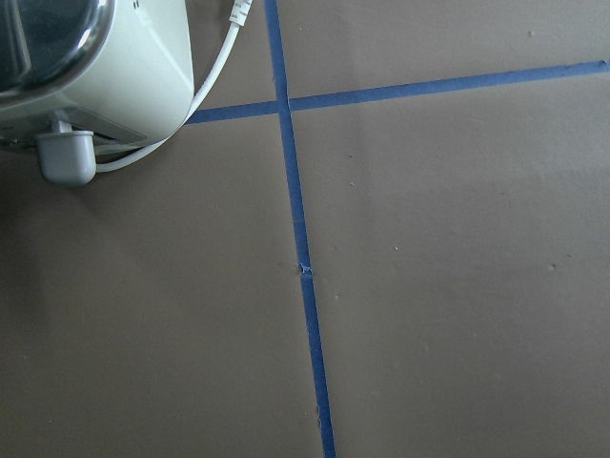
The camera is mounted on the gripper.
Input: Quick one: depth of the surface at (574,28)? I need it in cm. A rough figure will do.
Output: 36 centimeters
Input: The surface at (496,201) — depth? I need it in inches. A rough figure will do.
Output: 14 inches
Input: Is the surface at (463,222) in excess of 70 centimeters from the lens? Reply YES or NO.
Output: NO
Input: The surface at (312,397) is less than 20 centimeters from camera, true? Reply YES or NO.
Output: NO
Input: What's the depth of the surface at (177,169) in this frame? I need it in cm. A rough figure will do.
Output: 36 centimeters
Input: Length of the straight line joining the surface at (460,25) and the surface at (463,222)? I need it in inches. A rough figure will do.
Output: 6 inches
